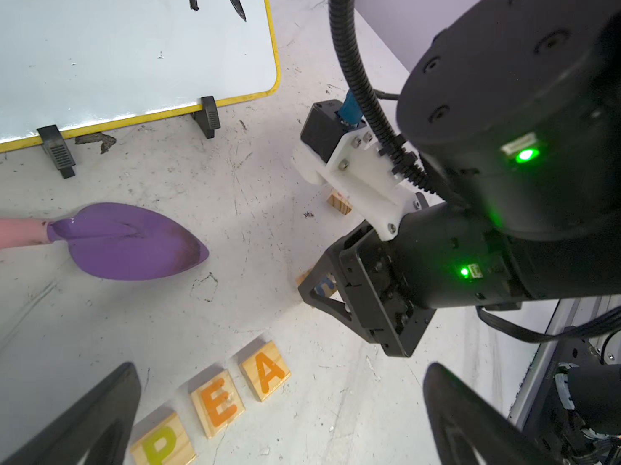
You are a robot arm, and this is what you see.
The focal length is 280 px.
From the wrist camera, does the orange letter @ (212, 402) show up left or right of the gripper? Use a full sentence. The lateral correction needed for the orange letter @ (212, 402) is to the left.
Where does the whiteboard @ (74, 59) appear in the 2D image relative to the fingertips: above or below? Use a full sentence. In the 2D image, the whiteboard @ (74, 59) is above the fingertips.
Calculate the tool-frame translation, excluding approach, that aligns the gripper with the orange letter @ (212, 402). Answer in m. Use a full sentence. The alignment correction needed for the orange letter @ (212, 402) in the tool frame is 0.051 m to the left and 0.109 m down.
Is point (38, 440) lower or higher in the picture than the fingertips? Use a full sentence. In the picture, point (38, 440) appears lower than the fingertips.
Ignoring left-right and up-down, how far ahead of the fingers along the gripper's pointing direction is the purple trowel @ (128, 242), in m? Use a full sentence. Only counting the approach direction, the purple trowel @ (128, 242) is forward of the fingertip plane by 0.120 m.
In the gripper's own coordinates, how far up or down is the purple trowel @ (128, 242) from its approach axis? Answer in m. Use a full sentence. The up/down move of the end effector in its own frame that lines it up with the purple trowel @ (128, 242) is 0.022 m down.
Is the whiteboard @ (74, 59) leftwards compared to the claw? yes
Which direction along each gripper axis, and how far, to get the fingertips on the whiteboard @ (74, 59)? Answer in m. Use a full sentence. The hand-frame displacement from the fingertips to the whiteboard @ (74, 59) is 0.170 m to the left, 0.094 m up and 0.197 m forward.
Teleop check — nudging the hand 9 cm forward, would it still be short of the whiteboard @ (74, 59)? yes
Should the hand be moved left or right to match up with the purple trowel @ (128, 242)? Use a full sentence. Relative to the end effector, the purple trowel @ (128, 242) falls on the left.
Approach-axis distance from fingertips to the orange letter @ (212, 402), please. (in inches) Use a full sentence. Measured along the approach axis, the fingertips are short of the orange letter @ (212, 402) by 2.4 in.
